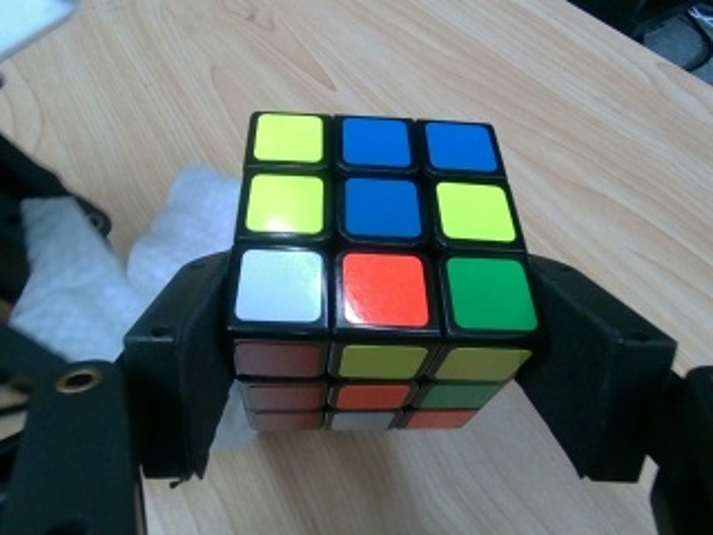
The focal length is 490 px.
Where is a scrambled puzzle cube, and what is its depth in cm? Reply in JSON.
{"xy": [377, 273], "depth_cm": 7.8}
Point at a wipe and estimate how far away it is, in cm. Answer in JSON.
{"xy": [99, 279], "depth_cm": 13.2}
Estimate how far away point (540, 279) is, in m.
0.081
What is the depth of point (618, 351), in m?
0.064
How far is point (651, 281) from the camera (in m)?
0.210
